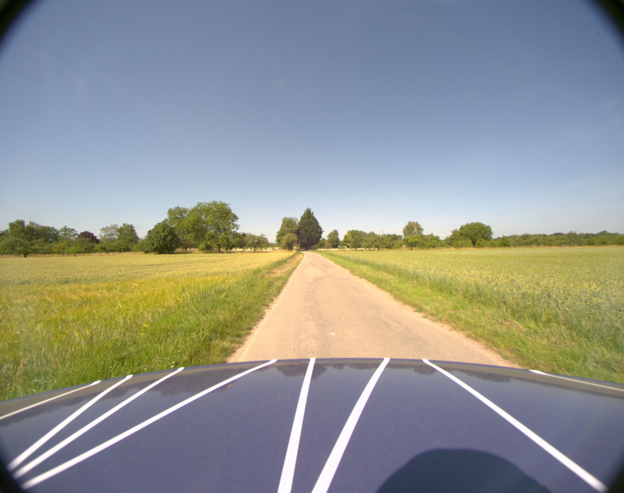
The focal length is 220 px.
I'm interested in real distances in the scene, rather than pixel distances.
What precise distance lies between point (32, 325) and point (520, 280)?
12640 millimetres

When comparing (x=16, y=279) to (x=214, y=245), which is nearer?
(x=16, y=279)

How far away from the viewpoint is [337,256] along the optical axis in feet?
106

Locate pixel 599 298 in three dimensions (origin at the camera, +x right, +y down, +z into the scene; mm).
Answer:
(5997, 1032, 4597)

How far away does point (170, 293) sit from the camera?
728 cm

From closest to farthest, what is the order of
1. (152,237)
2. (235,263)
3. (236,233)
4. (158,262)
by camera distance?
(235,263) → (158,262) → (152,237) → (236,233)

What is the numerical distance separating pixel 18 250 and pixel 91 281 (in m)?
65.3

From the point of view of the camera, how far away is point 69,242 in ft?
215

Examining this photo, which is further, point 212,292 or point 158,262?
point 158,262

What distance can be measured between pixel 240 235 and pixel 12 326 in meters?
57.3

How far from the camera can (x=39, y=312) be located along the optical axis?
20.1 ft

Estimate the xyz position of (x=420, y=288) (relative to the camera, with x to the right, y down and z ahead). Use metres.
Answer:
(3.99, 1.44, 8.12)

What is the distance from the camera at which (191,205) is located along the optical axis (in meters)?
60.0

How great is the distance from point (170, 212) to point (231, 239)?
860 inches

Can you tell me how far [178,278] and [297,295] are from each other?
8.16 meters

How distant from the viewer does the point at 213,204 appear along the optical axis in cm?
5870

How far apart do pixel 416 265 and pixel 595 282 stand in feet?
19.4

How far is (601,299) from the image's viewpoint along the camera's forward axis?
4.35 metres

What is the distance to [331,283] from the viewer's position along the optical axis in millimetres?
9789

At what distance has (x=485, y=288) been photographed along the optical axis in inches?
259

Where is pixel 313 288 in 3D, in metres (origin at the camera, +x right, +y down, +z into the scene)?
(0.01, 1.59, 8.72)

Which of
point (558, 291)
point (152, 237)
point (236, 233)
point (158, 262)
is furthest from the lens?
point (236, 233)

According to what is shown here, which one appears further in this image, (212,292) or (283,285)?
(283,285)
